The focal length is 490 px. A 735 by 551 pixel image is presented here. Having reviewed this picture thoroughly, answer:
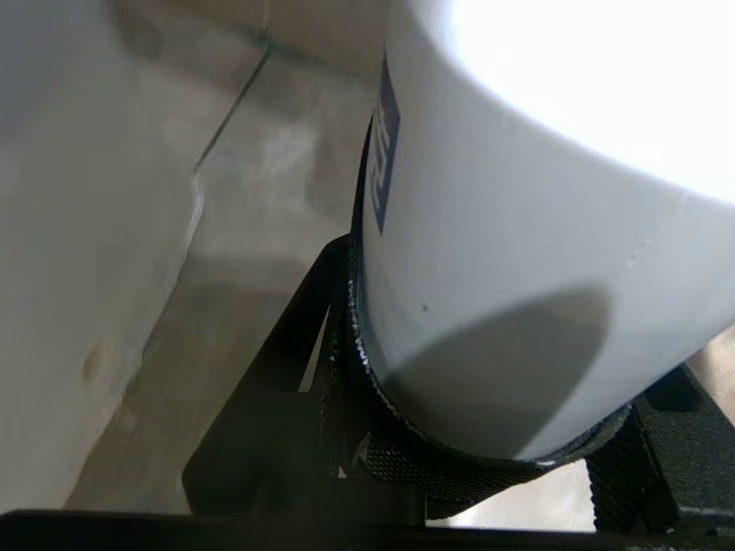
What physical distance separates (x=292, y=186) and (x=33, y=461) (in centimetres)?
21.2

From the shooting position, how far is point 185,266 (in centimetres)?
30.2

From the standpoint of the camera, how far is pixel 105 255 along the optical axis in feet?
0.734

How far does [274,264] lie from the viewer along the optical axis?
316 mm

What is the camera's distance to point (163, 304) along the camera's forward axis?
11.29 inches

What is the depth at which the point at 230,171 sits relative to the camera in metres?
0.340

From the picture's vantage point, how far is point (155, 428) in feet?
0.842

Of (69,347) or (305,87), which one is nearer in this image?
(69,347)

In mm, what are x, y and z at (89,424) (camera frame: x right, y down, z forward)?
(-129, 70, 241)

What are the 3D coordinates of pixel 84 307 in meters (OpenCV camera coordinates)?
(-0.118, 0.013, 0.217)

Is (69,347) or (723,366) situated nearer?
(69,347)

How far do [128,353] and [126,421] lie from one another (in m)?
0.034

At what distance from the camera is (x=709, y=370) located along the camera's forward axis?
328 millimetres

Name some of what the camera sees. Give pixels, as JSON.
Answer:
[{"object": "white bottle", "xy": [536, 268]}]

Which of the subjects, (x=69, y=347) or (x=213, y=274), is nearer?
(x=69, y=347)

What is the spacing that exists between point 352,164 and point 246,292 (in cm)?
13.0

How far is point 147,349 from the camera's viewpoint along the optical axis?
10.84 inches

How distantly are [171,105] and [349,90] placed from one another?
0.448ft
